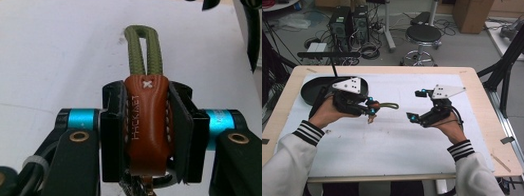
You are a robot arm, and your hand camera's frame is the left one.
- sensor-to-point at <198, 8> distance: 18.5 inches
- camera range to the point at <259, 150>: 2.6 inches
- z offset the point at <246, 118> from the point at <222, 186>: 9.3 inches
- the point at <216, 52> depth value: 15.3 inches
